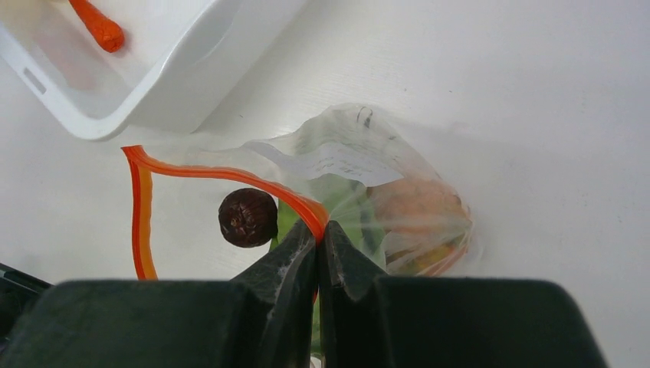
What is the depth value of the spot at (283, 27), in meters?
roughly 0.412 m
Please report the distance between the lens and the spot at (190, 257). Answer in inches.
roughly 16.6 in
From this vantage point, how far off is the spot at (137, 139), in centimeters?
roughly 43.4 cm
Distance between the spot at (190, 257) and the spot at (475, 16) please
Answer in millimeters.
roughly 451 mm
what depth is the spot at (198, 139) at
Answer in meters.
roughly 0.424 m
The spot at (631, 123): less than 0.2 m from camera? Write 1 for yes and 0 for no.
0
